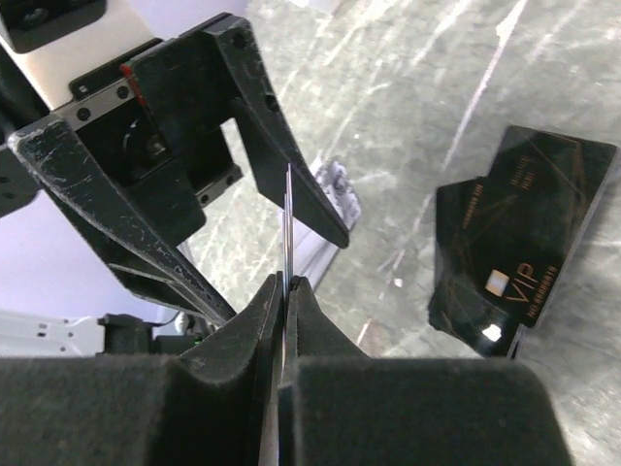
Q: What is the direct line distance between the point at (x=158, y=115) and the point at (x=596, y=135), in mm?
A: Approx. 198 mm
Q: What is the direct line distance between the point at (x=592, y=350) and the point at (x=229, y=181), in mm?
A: Approx. 204 mm
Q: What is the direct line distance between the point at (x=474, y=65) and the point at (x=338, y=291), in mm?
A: Approx. 186 mm
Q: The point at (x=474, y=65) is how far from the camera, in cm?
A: Approx. 24.6 cm
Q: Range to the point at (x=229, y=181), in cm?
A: Approx. 25.9 cm
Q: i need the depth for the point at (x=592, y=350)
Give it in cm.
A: Approx. 17.6 cm
